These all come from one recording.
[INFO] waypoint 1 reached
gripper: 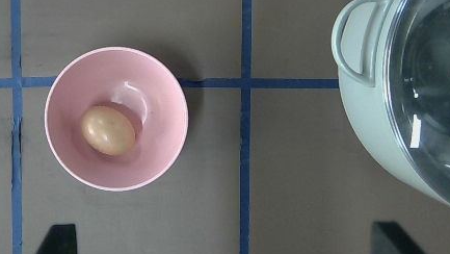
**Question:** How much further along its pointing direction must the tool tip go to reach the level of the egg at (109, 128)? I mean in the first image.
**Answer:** 30.5 centimetres.

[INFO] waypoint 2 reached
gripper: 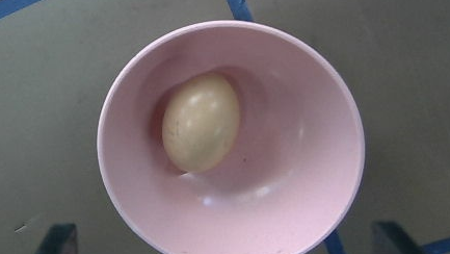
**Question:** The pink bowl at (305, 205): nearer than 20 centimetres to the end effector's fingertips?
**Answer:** Yes.

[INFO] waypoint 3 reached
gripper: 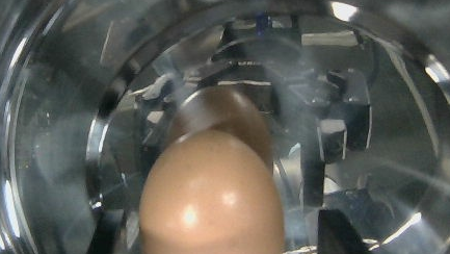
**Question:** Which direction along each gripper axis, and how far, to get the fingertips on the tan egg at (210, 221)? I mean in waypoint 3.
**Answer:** 0.6 centimetres left, 2.1 centimetres up, 3.6 centimetres back.

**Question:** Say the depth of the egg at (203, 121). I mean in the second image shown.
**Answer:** 26.3 centimetres.

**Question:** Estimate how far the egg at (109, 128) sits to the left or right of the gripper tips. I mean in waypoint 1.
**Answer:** 8.5 centimetres left.

